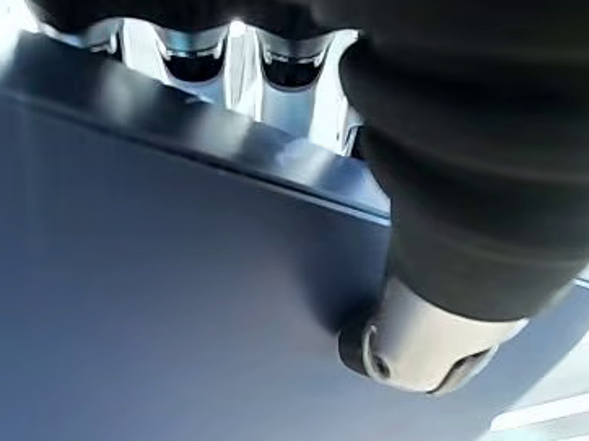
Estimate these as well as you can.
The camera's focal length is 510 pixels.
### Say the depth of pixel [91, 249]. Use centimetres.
approximately 7.5 cm

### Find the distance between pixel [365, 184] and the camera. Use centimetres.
approximately 10.3 cm

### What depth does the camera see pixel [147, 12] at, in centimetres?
approximately 7.9 cm

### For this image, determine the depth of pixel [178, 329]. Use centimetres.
approximately 8.9 cm

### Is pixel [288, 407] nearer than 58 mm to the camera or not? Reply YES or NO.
NO

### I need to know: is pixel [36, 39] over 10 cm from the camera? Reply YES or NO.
NO

